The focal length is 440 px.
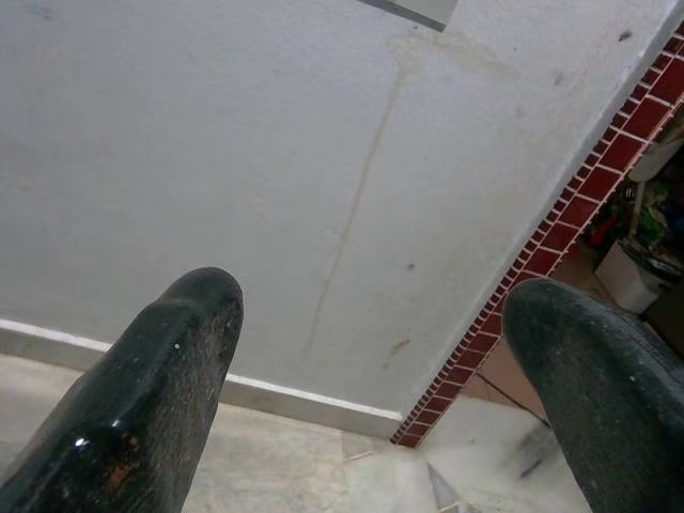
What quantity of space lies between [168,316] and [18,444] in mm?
943

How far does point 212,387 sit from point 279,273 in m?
0.704

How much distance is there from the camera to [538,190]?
68.2 centimetres

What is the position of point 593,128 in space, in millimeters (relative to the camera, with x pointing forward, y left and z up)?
(620, -356, 184)

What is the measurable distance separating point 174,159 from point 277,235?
20.0 centimetres

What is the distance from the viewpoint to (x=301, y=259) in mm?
766

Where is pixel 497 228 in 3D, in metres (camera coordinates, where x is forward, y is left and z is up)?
(0.724, -0.253, 0.047)

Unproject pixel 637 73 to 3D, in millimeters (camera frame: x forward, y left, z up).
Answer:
(573, -388, 245)

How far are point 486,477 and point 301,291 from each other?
66.1 cm

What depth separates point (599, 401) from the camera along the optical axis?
7.1 centimetres

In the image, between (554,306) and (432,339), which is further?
(432,339)

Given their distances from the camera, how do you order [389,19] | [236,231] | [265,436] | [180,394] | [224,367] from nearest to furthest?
1. [180,394]
2. [224,367]
3. [389,19]
4. [236,231]
5. [265,436]

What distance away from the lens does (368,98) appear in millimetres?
606

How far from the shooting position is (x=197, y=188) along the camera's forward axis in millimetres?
688

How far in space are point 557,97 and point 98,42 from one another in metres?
0.629

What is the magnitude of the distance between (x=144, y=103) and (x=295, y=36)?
23.7cm

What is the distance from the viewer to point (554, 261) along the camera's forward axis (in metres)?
0.724

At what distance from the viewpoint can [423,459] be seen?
1008mm

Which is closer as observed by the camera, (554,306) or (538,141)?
(554,306)

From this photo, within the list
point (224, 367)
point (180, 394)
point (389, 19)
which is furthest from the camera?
point (389, 19)

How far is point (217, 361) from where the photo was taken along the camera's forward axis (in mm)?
86

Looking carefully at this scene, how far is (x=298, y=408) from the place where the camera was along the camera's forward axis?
0.965 m

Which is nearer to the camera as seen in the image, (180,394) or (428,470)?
(180,394)
